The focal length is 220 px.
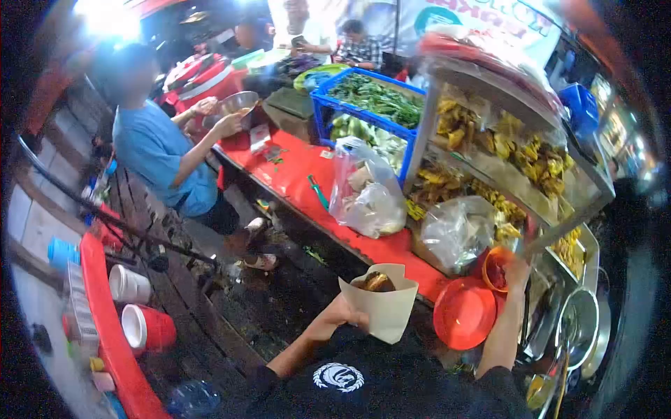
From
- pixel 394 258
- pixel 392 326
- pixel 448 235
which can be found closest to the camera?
pixel 392 326

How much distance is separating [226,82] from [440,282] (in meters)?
1.425

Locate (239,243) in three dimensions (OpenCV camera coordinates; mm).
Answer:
(-808, 226, 1602)

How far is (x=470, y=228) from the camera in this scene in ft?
1.838

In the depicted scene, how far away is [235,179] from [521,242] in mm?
1938

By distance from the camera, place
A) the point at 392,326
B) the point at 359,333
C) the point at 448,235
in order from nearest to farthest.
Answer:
the point at 392,326 → the point at 359,333 → the point at 448,235

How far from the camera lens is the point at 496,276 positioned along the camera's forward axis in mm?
538

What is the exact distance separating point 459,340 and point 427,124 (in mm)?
599

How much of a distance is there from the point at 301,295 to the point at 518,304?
1.459m

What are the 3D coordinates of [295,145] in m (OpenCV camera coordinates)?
(-0.186, -0.303, 0.872)

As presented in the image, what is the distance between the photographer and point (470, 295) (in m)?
0.544

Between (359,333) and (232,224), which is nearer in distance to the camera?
(359,333)

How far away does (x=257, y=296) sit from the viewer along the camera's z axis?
1.512m

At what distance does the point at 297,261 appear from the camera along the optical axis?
1576 millimetres

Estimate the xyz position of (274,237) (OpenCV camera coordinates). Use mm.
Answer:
(-500, 168, 1610)

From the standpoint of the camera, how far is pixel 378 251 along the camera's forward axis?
0.656m

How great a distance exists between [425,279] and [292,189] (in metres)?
0.551

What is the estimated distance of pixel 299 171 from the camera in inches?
32.16

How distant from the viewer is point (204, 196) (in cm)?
88.9

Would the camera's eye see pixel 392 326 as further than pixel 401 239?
No

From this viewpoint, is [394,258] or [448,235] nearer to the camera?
[448,235]

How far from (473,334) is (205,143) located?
115.8 cm

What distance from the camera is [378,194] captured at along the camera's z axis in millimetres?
528
